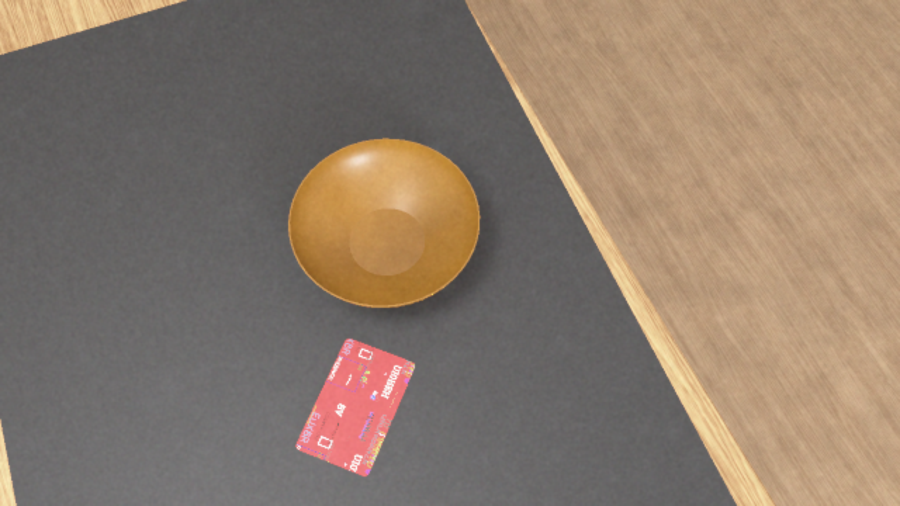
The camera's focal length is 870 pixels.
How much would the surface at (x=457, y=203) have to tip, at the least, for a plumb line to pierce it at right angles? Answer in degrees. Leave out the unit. 44
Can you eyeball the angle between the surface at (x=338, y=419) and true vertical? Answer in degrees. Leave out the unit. 90
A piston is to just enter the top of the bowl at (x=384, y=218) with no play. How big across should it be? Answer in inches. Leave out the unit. 5.3
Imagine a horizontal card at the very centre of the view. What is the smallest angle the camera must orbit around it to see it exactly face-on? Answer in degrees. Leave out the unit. 26
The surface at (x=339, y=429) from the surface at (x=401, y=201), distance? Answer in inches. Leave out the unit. 7.1
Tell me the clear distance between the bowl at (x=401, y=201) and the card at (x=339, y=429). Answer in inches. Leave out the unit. 1.2
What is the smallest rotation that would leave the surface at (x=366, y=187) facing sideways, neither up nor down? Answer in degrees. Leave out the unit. 56
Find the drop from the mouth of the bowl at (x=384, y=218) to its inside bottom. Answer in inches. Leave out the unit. 1.4
